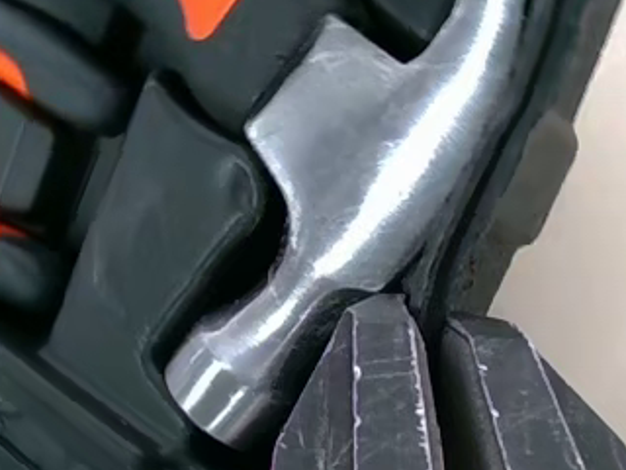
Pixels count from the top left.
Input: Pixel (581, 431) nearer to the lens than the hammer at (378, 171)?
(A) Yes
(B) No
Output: A
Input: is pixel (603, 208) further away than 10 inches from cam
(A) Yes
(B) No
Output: B
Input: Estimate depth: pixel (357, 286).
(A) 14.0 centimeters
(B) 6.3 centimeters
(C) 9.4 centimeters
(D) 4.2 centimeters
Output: C
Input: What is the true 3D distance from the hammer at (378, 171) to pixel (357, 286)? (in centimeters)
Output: 1.4 centimeters
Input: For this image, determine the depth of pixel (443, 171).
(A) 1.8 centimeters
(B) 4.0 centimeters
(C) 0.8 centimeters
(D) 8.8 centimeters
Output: D
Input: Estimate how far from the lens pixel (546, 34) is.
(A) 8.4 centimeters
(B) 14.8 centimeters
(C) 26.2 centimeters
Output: A
